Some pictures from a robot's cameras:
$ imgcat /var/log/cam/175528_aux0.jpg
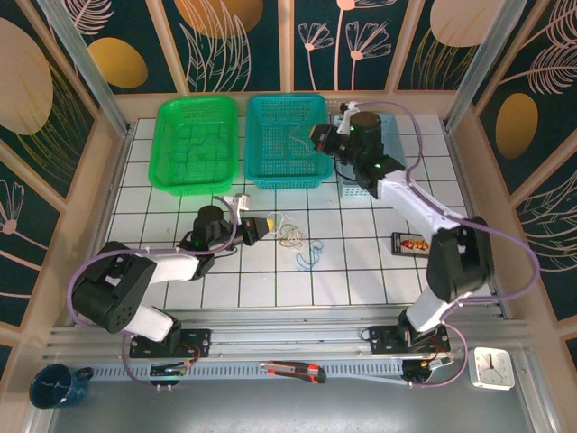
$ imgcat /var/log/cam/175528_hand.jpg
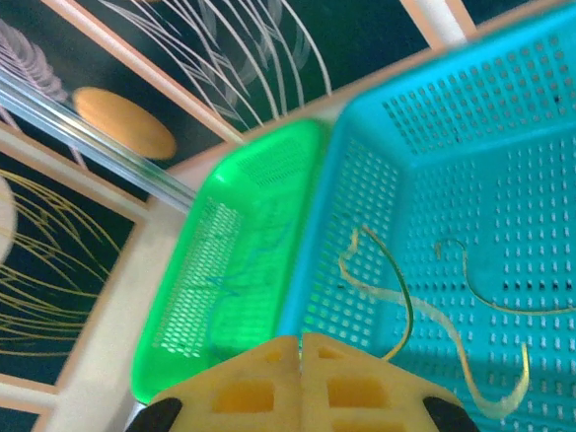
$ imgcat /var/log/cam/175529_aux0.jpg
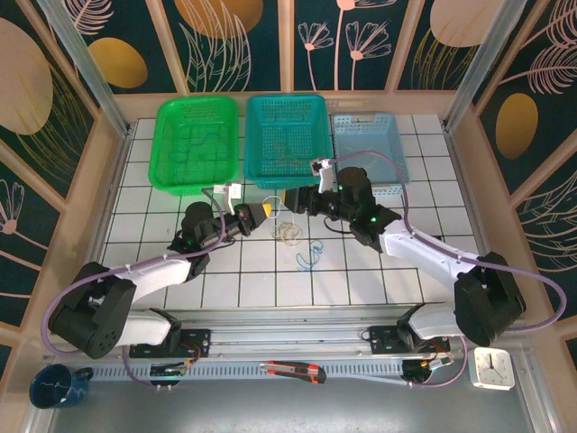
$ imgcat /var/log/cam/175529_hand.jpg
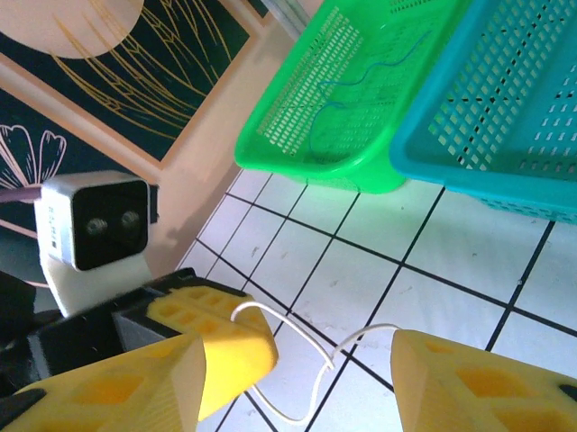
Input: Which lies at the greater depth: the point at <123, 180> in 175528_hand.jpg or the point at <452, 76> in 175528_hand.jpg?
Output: the point at <123, 180> in 175528_hand.jpg
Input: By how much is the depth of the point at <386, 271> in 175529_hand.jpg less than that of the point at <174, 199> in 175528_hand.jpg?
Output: 46.4 cm
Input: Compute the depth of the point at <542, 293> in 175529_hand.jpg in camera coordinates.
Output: 25.3 cm
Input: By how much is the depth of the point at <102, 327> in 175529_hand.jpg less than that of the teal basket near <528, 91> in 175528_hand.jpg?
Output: 18.2 cm
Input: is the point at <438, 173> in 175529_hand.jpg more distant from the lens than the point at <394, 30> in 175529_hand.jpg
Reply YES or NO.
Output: NO
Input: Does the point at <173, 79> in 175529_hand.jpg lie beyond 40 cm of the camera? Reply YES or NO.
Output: YES
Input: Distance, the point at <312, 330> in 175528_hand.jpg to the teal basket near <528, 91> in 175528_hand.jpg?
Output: 29.1 cm
